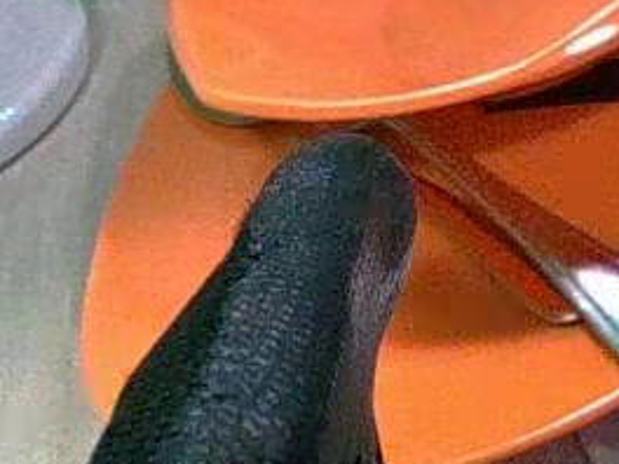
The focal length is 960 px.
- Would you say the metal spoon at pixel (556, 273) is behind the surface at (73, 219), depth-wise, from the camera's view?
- no
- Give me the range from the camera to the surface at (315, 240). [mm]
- about 77mm
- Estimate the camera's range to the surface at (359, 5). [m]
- about 0.301m
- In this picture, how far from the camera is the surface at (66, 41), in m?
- about 0.373m
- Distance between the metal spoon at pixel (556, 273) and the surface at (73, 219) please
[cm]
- about 17.7cm
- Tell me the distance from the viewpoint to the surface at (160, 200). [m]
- about 0.292m
